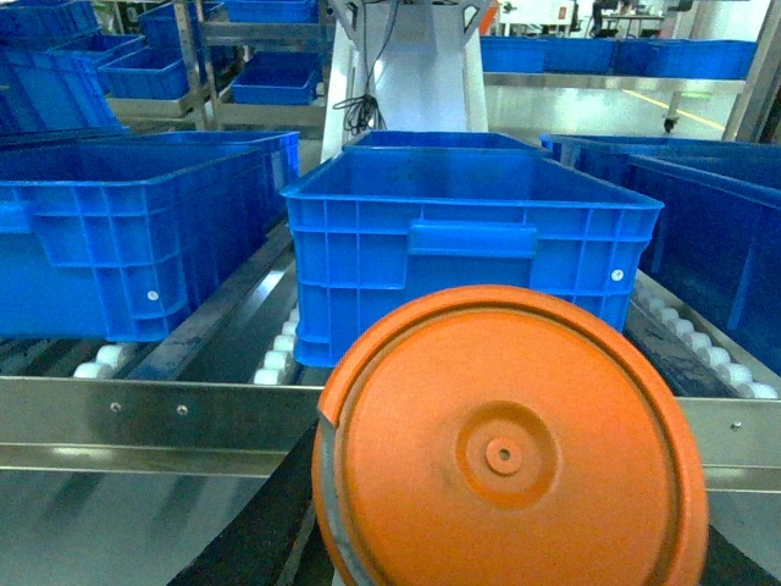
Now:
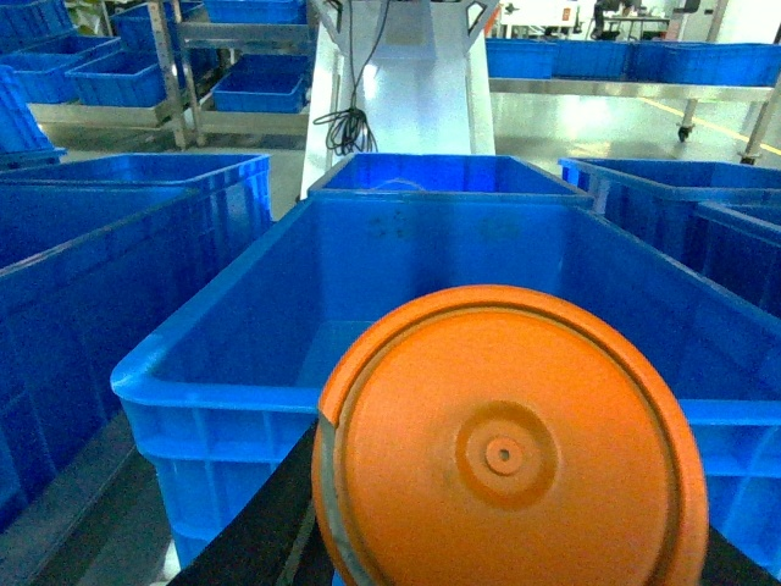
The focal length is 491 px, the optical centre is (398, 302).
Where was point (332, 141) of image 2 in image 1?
[349, 123]
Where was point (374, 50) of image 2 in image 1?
[384, 46]
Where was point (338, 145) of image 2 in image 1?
[354, 127]
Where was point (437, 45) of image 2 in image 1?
[438, 42]
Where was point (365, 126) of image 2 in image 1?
[376, 110]
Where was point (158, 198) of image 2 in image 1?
[231, 153]
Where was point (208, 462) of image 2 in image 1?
[327, 232]
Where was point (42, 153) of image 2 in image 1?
[113, 130]
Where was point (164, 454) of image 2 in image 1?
[306, 229]
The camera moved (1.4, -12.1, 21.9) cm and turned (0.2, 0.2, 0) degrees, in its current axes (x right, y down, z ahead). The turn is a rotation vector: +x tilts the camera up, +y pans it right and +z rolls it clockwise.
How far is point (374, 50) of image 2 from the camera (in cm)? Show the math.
In image 1: (384, 46)
Lens distortion: small
With the camera's turn undone = (384, 46) rotated by (-0.2, -0.2, 0) degrees = (382, 48)
Disparity in x = 382 - 374 = 8 px, too small to triangulate
Estimated depth ≈ 113.0 cm
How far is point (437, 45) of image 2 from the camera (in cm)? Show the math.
In image 1: (438, 42)
Lens distortion: small
With the camera's turn undone = (438, 42) rotated by (-0.2, -0.2, 0) degrees = (436, 44)
Disparity in x = 436 - 437 = -1 px, too small to triangulate
Estimated depth ≈ 115.1 cm
